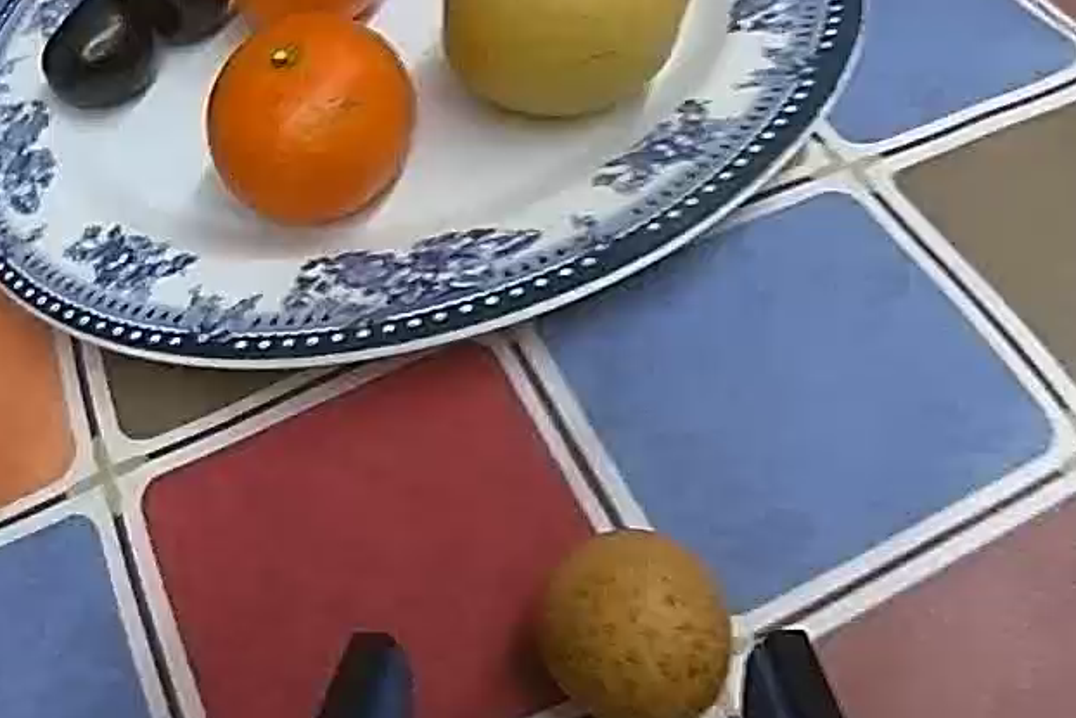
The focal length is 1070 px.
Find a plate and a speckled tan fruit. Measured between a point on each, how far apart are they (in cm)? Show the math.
Plate: pixel (104, 218), depth: about 20.3 cm
Speckled tan fruit: pixel (632, 632), depth: about 13.3 cm
Difference across the image: about 12.2 cm
Depth difference = 20.3 - 13.3 = 7.0 cm
Straight-line distance = sqrt(difference across the image^2 + depth difference^2) = sqrt(12.2^2 + 7.0^2) = 14.1 cm
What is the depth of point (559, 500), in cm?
16.8
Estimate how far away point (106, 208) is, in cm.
20.5
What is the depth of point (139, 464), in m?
0.179
